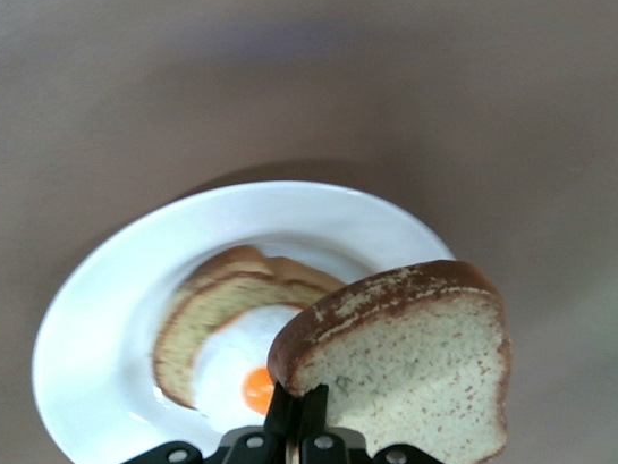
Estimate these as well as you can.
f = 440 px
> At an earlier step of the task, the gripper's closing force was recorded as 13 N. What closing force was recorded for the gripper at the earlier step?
The recorded closing force was 13 N.
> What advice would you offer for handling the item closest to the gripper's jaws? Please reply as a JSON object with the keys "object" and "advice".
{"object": "slice of bread", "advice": "Grip it gently near the edge and avoid squeezing hard, so that it is not crushed or torn."}
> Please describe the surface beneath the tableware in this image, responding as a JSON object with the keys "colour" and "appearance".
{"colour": "greyish brown", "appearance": "plain and smooth-looking, with soft shadows"}
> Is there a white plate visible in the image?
Yes, a white plate is visible in the image.
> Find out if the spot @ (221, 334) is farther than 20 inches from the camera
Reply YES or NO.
NO
